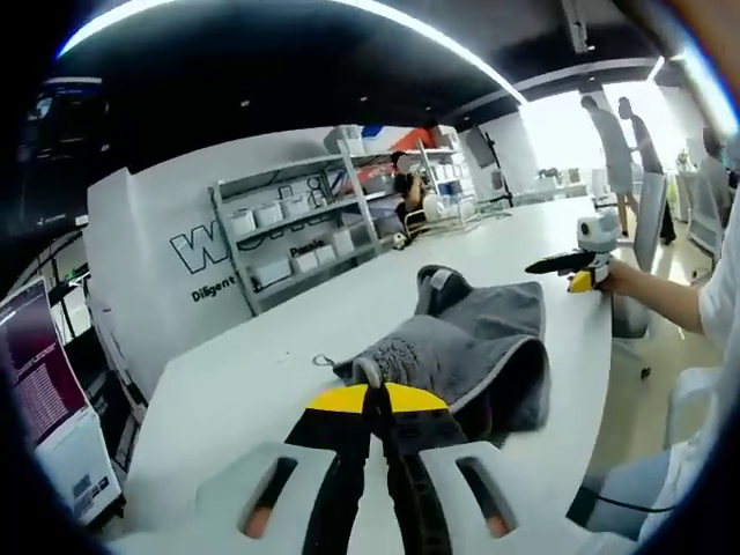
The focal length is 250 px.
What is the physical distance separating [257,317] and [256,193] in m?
2.127

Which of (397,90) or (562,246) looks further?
(397,90)

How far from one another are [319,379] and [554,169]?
14.236 ft

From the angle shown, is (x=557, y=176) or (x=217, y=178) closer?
(x=217, y=178)

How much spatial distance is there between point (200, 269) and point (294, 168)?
5.030 feet

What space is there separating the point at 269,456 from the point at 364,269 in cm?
121.1

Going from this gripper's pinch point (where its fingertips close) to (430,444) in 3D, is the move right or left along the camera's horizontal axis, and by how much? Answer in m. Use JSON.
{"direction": "right", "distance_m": 0.019}

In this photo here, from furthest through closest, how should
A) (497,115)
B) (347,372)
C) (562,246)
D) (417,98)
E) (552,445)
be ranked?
(497,115), (417,98), (562,246), (347,372), (552,445)

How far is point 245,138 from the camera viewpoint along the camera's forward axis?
2452 mm

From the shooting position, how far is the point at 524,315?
35.4 centimetres

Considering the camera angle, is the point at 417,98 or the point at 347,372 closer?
the point at 347,372

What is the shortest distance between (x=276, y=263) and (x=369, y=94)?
8.692 ft

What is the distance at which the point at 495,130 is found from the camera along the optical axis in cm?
461.7

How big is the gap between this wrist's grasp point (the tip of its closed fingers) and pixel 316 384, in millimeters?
312

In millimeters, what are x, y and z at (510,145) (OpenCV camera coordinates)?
(3187, -3093, 4480)

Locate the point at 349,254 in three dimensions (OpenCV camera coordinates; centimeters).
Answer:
(-27.7, -25.3, 275.7)

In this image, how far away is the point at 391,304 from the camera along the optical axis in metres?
0.645

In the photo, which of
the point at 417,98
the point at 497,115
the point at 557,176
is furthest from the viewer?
the point at 497,115

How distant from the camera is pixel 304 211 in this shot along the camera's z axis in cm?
254.3

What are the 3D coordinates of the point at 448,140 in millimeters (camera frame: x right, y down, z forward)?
(1542, -2860, 4394)

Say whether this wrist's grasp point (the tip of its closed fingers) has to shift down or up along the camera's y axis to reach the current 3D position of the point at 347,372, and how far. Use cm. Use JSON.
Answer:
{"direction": "down", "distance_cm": 10.5}

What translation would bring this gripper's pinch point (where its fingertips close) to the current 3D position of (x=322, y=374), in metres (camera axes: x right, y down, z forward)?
(-0.093, 0.127, 0.294)

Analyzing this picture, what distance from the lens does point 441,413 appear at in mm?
77

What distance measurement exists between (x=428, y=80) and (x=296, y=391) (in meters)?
4.202

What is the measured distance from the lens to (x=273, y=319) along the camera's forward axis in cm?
90.2

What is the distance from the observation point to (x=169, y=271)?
193.9 centimetres

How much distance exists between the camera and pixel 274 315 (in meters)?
0.974
